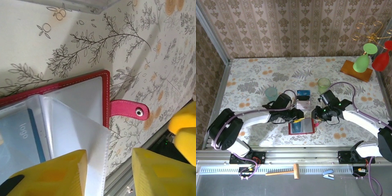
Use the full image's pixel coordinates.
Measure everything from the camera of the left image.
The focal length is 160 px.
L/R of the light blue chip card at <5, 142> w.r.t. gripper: left
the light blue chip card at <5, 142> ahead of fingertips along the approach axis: 0.009 m
